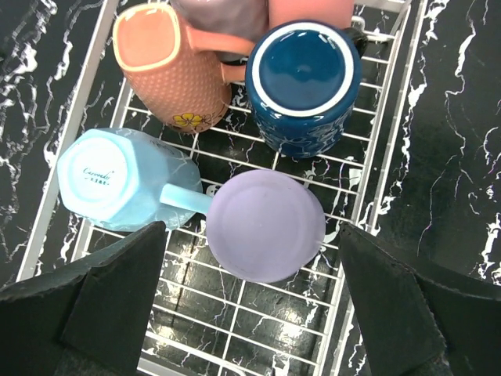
[request] For someone facing the camera, would it be right to tell them the light blue mug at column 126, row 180 is on their right compared to the dark blue cup at column 303, row 74?
[reply] Yes
[request] In the horizontal range covered by the light blue mug and the dark blue cup at column 303, row 74, is the light blue mug at the right or left end?
[reply] Left
[request] If only the left half of the picture were kept, would the terracotta cup at column 331, row 12 be cropped out?
[reply] Yes
